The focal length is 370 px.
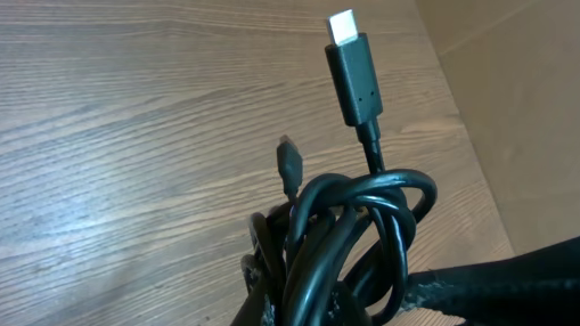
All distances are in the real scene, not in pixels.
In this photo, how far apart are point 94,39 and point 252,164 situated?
0.774 ft

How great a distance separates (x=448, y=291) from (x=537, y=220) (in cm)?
83.9

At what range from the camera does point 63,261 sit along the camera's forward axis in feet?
1.173

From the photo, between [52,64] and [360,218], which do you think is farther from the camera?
[52,64]

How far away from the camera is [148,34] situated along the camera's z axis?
473 millimetres

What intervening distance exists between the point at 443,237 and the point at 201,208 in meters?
0.488

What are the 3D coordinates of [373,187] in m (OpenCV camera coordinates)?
(0.024, 0.007, 0.107)

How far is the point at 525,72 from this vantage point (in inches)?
29.44

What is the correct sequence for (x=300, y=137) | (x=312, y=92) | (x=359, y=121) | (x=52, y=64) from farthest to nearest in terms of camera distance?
(x=312, y=92) → (x=300, y=137) → (x=52, y=64) → (x=359, y=121)

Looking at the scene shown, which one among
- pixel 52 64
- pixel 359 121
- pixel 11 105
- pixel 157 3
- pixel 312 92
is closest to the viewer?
pixel 359 121

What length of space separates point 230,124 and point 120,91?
0.138 metres

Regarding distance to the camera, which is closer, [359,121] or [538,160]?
[359,121]

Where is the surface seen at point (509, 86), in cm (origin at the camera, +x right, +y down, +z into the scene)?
(47.7, -16.7, 77.6)

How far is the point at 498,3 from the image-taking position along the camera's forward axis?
76.3 centimetres

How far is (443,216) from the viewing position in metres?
0.722

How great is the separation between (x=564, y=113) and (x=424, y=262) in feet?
1.379

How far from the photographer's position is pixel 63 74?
404mm

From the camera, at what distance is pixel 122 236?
0.392 metres

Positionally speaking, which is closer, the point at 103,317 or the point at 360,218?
the point at 360,218

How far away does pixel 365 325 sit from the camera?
0.222 feet

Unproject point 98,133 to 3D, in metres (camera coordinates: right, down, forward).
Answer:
(-0.205, -0.031, 0.407)

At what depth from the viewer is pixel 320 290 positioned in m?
0.084

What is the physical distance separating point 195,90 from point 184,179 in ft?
0.397
